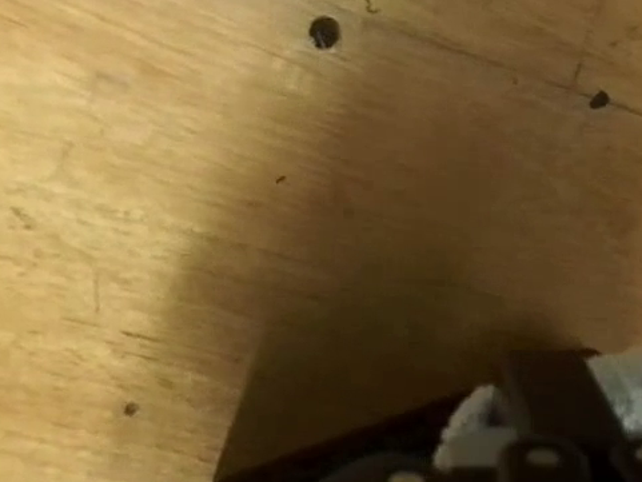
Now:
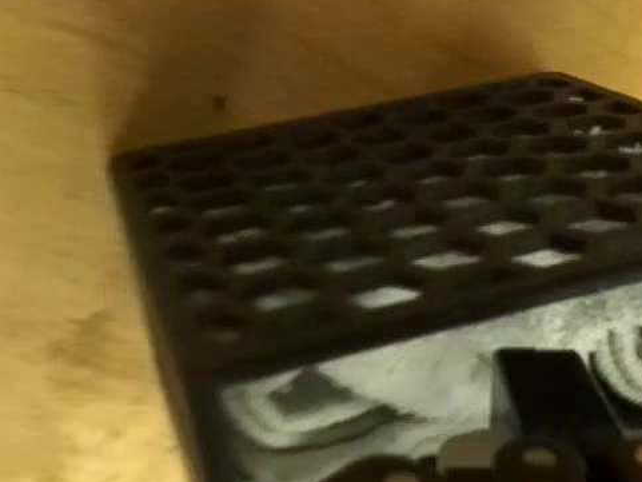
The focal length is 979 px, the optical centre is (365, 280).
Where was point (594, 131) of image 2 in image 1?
out of view
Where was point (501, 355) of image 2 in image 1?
moved
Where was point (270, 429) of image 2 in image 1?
out of view
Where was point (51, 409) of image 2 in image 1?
out of view
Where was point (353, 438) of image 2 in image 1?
out of view
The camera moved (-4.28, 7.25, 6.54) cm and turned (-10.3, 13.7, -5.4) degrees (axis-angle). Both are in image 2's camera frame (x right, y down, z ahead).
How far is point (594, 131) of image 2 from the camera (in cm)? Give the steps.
Match in image 1: out of view, so can't triangulate
Depth by eye ≈ 23.7 cm
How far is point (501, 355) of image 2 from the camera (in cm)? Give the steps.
Match in image 1: it moved, so can't triangulate
Depth by eye ≈ 16.6 cm
